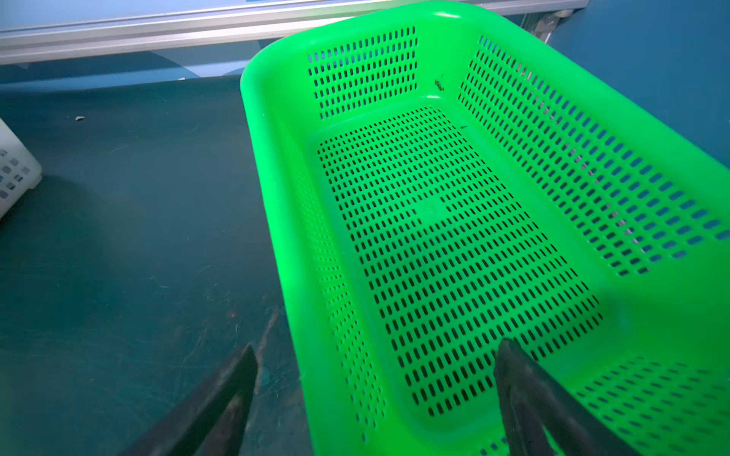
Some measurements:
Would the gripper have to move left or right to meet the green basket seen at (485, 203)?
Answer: Right
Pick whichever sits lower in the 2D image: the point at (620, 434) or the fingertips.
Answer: The point at (620, 434)
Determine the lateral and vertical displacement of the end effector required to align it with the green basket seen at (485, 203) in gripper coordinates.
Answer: Right 122 mm and down 22 mm
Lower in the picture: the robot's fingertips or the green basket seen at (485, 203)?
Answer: The robot's fingertips
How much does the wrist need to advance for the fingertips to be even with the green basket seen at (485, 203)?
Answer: About 170 mm
